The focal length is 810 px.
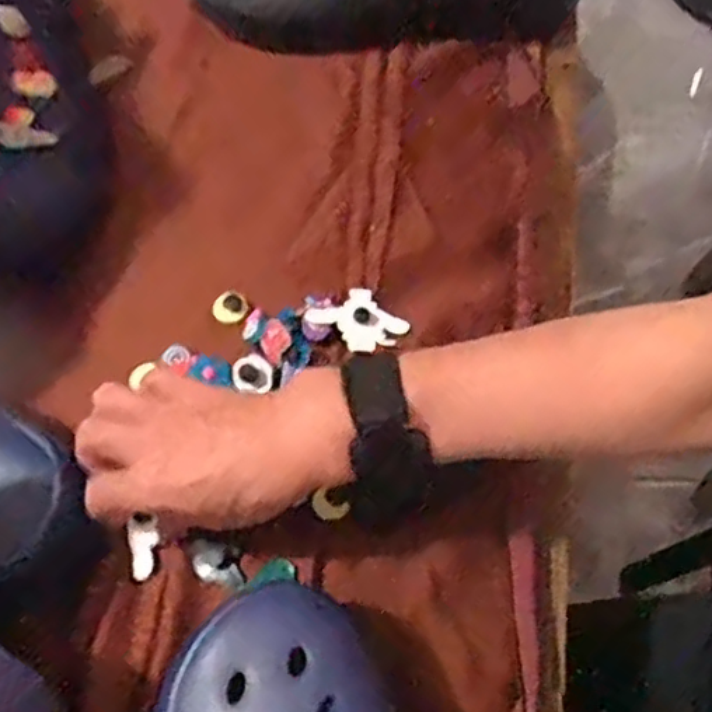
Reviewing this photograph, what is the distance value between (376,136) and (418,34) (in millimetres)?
76

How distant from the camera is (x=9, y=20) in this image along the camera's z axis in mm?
556

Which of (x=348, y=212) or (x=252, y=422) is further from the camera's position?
(x=348, y=212)

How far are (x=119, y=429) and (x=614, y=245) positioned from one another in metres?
0.962

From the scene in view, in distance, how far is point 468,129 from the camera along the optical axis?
0.548 meters

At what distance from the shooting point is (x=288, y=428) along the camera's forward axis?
1.215 ft

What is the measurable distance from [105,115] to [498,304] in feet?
0.967

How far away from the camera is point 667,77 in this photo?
1398 mm

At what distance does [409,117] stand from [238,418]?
262 millimetres

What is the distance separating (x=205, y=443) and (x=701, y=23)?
1155 mm

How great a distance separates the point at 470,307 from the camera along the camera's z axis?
1.578 ft

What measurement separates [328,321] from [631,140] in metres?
0.831

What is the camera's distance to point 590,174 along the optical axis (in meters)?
1.194

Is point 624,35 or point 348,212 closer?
point 348,212

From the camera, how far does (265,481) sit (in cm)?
37.2

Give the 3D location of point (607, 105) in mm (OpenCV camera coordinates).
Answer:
(343, -335, 1129)

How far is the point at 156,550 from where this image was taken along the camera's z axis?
441 millimetres

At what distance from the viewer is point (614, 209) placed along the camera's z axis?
1.193 metres

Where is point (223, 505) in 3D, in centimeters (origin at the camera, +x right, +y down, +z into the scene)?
(-6.1, 7.0, 38.0)

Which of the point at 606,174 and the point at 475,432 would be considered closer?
the point at 475,432

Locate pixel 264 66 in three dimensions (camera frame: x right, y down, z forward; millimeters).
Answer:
(-59, -192, 600)

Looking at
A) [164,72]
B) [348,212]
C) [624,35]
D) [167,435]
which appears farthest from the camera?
[624,35]

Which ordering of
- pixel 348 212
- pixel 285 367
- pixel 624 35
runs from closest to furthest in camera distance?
pixel 285 367, pixel 348 212, pixel 624 35
